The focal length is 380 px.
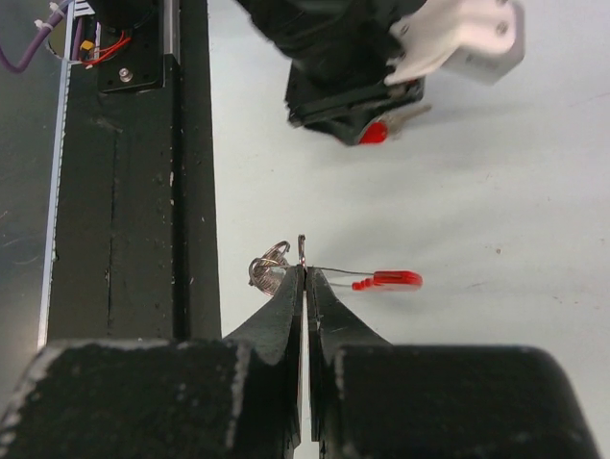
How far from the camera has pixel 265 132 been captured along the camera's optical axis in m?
0.379

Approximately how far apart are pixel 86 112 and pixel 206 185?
0.529ft

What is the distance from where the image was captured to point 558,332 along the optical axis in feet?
0.981

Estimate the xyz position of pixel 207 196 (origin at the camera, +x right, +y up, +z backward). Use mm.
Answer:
(-95, 32, -371)

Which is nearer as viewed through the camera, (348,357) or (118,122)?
(348,357)

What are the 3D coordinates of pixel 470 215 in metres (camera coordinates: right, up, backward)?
(0.148, 0.013, -0.333)

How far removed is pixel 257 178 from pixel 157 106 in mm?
140

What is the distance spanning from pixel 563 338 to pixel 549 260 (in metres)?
0.064

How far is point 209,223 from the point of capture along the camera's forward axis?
362 mm

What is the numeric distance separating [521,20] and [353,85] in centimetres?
9.7

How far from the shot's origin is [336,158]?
0.362m

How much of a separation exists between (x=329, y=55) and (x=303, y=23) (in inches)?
1.34

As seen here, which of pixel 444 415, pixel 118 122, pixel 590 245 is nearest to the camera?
pixel 444 415

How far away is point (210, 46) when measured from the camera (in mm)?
418

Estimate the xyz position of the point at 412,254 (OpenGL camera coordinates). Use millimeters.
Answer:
(94, -22, -329)

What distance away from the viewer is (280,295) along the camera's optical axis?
110mm

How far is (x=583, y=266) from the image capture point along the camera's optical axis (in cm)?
31.1

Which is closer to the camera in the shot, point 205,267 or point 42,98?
point 205,267

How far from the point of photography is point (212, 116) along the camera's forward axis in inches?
15.46

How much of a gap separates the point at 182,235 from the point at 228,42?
222mm

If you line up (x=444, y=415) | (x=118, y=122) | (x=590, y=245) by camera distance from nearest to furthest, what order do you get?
(x=444, y=415)
(x=590, y=245)
(x=118, y=122)

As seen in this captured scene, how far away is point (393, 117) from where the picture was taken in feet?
1.204

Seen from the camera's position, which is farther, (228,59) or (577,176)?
(228,59)
